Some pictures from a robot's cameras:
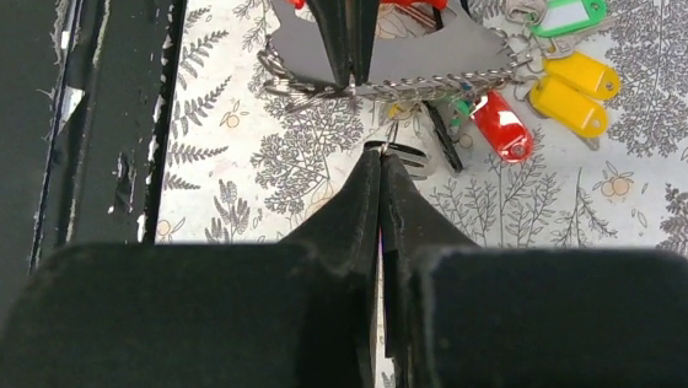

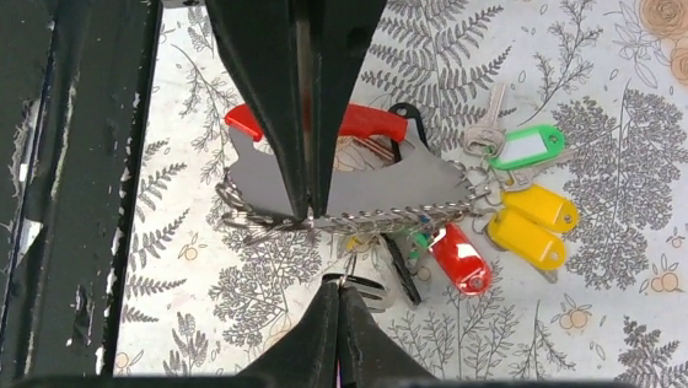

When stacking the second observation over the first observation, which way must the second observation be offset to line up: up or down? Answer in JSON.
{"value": "up"}

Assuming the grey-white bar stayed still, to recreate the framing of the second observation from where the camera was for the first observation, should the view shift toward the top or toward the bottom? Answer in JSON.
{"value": "toward the top"}

